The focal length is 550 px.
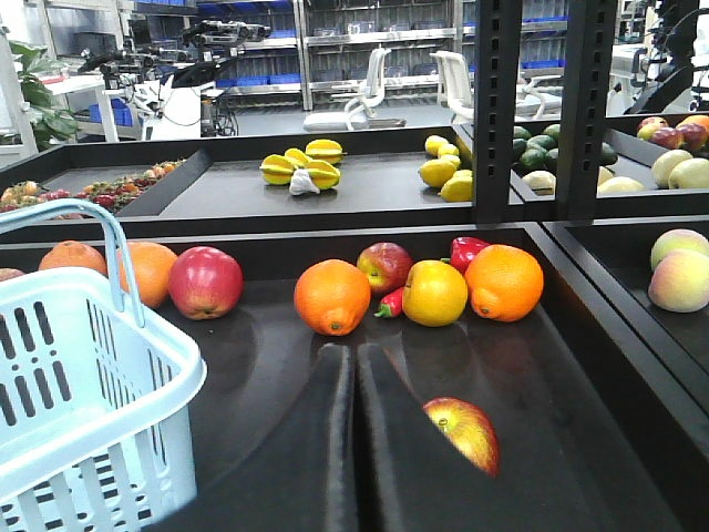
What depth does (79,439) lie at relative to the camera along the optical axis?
0.305 meters

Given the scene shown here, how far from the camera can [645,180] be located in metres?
1.169

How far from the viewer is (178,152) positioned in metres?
1.554

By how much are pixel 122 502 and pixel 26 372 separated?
0.796 ft

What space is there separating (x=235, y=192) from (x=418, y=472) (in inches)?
49.29

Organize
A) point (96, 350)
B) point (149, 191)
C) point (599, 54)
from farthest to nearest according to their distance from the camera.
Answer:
point (149, 191)
point (599, 54)
point (96, 350)

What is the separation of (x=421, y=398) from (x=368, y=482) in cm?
49.5

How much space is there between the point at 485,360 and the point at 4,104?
1.419m

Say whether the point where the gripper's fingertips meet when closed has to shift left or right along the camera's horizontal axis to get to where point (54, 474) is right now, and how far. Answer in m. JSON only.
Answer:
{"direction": "left", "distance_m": 0.161}

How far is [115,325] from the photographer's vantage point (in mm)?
476

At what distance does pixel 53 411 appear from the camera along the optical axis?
0.543m

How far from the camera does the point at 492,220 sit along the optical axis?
0.820 meters

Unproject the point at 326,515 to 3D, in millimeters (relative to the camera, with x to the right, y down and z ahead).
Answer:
(-3, 28, 60)

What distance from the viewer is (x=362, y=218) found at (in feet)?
2.959

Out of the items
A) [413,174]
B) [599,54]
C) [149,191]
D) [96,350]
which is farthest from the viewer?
[413,174]

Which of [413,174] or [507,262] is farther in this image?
[413,174]

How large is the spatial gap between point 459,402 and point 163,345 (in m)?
0.228

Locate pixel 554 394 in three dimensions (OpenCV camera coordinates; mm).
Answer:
(201, 139, 556)

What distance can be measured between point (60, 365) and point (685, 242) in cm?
75.0

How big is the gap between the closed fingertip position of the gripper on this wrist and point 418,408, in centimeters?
3.2

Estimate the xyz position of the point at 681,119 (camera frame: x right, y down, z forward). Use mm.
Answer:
(860, -362, 1453)

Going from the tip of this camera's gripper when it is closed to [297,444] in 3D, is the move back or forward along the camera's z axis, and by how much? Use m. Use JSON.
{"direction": "back", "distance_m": 0.042}

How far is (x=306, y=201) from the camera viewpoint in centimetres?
118.0

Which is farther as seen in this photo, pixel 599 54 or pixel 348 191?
pixel 348 191

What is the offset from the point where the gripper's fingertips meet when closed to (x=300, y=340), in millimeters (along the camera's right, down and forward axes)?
(-67, 76, 561)

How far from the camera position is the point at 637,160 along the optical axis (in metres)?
1.316
